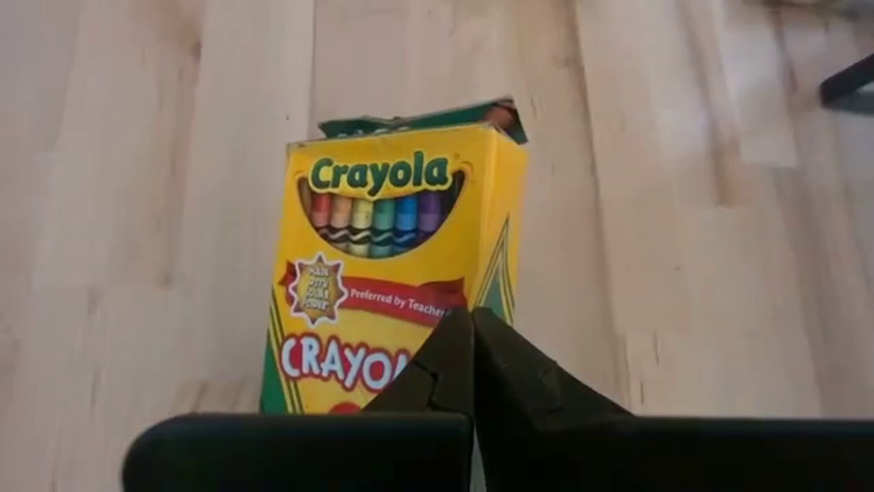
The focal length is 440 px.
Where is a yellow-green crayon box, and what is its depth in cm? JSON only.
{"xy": [389, 267], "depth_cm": 12.3}
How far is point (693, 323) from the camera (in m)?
0.212
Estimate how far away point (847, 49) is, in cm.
28.7
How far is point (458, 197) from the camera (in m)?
0.116
